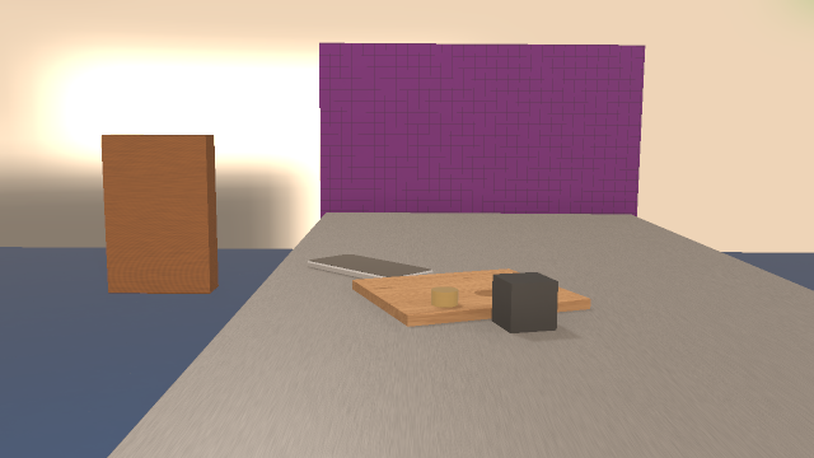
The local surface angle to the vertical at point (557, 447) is 90 deg.
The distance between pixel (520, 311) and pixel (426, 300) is 106 mm.
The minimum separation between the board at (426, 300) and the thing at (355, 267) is 5 mm.
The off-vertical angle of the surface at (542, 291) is 0 deg.
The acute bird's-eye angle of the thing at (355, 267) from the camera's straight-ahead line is 46 deg.
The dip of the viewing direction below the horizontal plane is 8 deg.
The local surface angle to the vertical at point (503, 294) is 0 deg.
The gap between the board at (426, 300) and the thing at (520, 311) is 8 mm.
